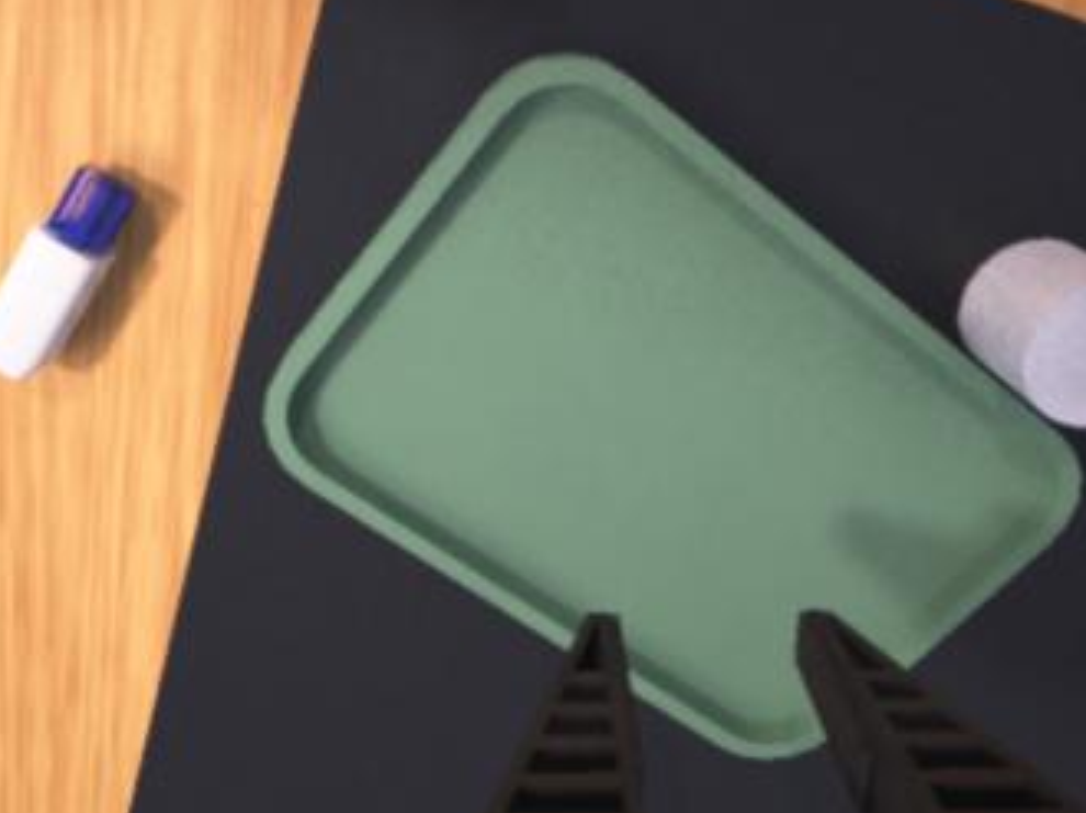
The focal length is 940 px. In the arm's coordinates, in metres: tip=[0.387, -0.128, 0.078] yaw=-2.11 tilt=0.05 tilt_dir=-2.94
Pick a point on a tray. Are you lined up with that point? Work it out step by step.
Tray: pixel (659, 409)
Where the gripper would land: (634, 414)
Offset right in the picture ≈ 0.006 m
Offset up in the picture ≈ 0.001 m
Picture right, in the arm's axes = (cos(yaw), sin(yaw)) = (cos(-2.11), sin(-2.11)) = (-0.513, -0.858)
Picture up, in the arm's axes = (-sin(yaw), cos(yaw)) = (0.858, -0.513)
Move = offset right × picture right + offset up × picture up = 0.006 × (-0.513, -0.858) + 0.001 × (0.858, -0.513) = (-0.002, -0.006) m
New position = tip + move = (0.387, -0.128) + (-0.002, -0.006) = (0.385, -0.134) m
Length of the move = √((-0.002)² + (-0.006)²) = 0.006 m
Lined up (within 0.02 m)? 0.006 < 0.02, so yes
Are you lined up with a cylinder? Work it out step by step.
Cylinder: pixel (1071, 330)
Where the gripper would land: (634, 414)
Offset right in the picture ≈ 0.082 m
Offset up in the picture ≈ 0.028 m
Picture right, in the arm's axes = (cos(yaw), sin(yaw)) = (cos(-2.11), sin(-2.11)) = (-0.513, -0.858)
Picture up, in the arm's axes = (-sin(yaw), cos(yaw)) = (0.858, -0.513)
Move = offset right × picture right + offset up × picture up = 0.082 × (-0.513, -0.858) + 0.028 × (0.858, -0.513) = (-0.018, -0.085) m
New position = tip + move = (0.387, -0.128) + (-0.018, -0.085) = (0.369, -0.213) m
Length of the move = √((-0.018)² + (-0.085)²) = 0.087 m
Lined up (within 0.02 m)? 0.087 ≥ 0.02, so no
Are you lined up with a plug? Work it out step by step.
Plug: pixel (57, 274)
Where the gripper would land: (634, 414)
Offset right in the picture ≈ -0.119 m
Offset up in the picture ≈ 0.041 m
Picture right, in the arm's axes = (cos(yaw), sin(yaw)) = (cos(-2.11), sin(-2.11)) = (-0.513, -0.858)
Picture up, in the arm's axes = (-sin(yaw), cos(yaw)) = (0.858, -0.513)
Move = offset right × picture right + offset up × picture up = -0.119 × (-0.513, -0.858) + 0.041 × (0.858, -0.513) = (0.096, 0.081) m
New position = tip + move = (0.387, -0.128) + (0.096, 0.081) = (0.483, -0.047) m
Length of the move = √(0.096² + 0.081²) = 0.126 m
Lined up (within 0.02 m)? 0.126 ≥ 0.02, so no
